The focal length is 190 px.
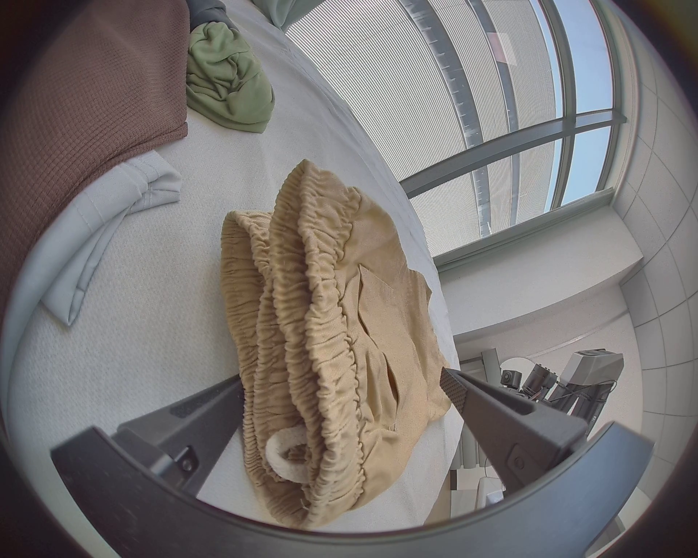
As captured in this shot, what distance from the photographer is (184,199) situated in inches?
2.97

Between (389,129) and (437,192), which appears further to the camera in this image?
(437,192)

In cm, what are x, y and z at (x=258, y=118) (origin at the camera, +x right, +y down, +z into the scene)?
(-7.9, -14.1, 12.4)

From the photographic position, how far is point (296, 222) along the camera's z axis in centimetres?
6.8

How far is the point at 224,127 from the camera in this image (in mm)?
105

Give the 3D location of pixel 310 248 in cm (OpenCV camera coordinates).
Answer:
(-1.3, -1.0, 6.2)

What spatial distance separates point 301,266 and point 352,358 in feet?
0.137

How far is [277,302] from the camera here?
6.3 cm

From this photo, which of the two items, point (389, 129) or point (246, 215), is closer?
point (246, 215)

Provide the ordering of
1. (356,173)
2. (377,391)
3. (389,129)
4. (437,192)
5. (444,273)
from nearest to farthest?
(377,391), (356,173), (389,129), (437,192), (444,273)

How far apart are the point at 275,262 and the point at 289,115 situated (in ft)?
0.817

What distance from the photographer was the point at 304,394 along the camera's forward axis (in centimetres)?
5.6

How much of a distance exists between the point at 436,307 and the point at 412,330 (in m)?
0.422

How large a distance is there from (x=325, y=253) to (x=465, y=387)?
8.5cm

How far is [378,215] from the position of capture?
110 millimetres

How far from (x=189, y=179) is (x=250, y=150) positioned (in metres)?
0.067

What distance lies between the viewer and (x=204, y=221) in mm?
84

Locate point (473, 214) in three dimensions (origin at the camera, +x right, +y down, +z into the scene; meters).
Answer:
(1.188, -0.616, 1.539)

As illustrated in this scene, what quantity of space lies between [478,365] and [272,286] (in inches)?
107.57

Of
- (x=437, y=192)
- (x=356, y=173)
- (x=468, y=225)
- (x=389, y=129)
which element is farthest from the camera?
(x=468, y=225)

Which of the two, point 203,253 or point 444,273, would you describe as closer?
point 203,253

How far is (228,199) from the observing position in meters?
0.100

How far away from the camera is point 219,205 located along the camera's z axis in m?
0.094
